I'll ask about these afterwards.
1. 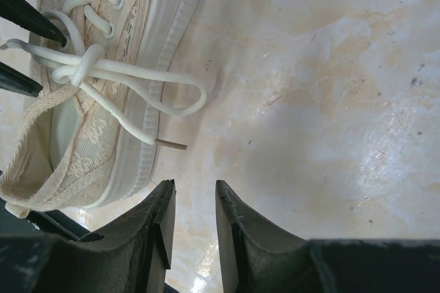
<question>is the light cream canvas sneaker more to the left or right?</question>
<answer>Left</answer>
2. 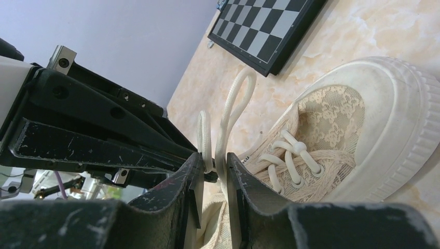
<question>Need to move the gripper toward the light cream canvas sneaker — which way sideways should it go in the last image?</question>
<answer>Right</answer>
